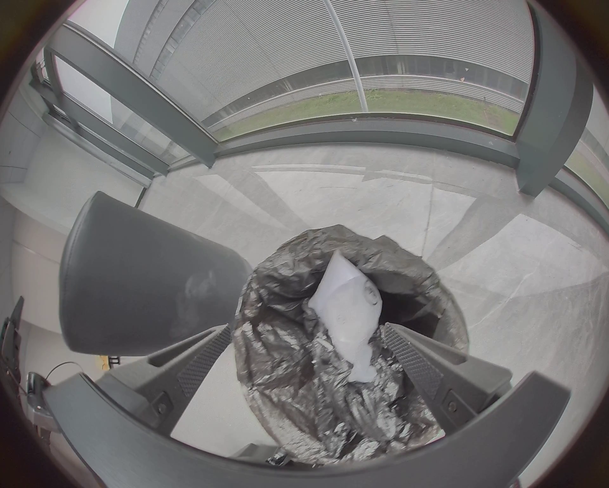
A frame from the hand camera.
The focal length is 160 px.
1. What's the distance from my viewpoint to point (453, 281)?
25.0 centimetres
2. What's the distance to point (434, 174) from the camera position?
30.6 centimetres
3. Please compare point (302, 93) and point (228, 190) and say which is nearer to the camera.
point (302, 93)
